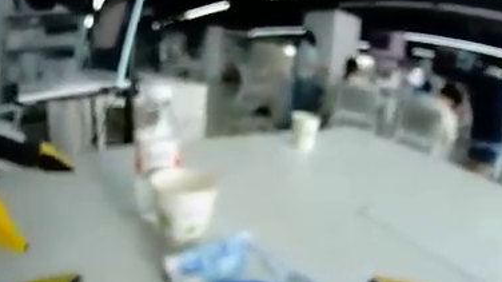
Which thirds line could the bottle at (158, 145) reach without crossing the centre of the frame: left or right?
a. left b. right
a. left
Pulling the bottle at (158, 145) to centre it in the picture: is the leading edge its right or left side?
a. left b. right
b. right
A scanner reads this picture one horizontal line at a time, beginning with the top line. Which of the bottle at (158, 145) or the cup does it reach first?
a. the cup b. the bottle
b. the bottle
